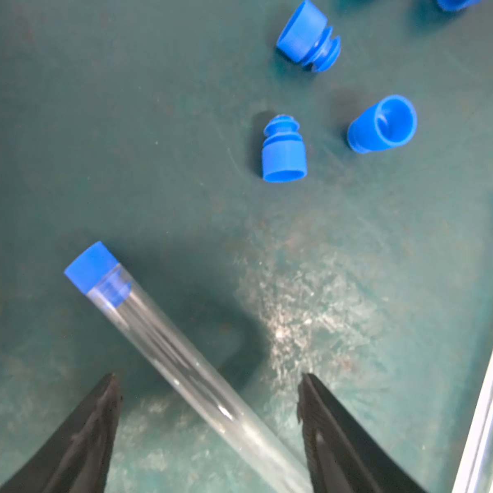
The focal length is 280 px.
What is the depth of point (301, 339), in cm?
11.2
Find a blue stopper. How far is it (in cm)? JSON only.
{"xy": [307, 43], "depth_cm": 9.6}
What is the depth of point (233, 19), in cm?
10.2
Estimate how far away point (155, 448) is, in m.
0.108
